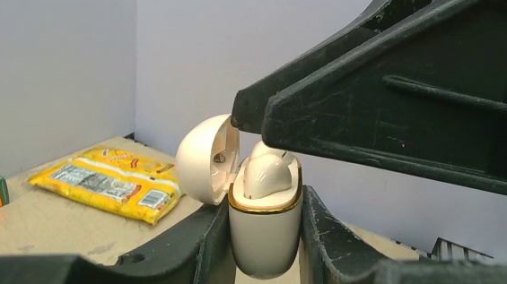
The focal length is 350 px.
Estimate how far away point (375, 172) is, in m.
0.669
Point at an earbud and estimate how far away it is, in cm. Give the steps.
Position in the image: (267, 176)
Opposite edges: (243, 181), (289, 169)
Apparent size = √((289 − 243)² + (181 − 169)²) = 48 px
Real size ≈ 1.5 cm
Distance = focal length × real size ÷ apparent size = 350 × 1.5 ÷ 48 = 10.9 cm
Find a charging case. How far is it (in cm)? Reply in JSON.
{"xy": [266, 224], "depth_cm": 10.1}
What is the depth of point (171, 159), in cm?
76.3
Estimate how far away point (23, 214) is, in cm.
53.1
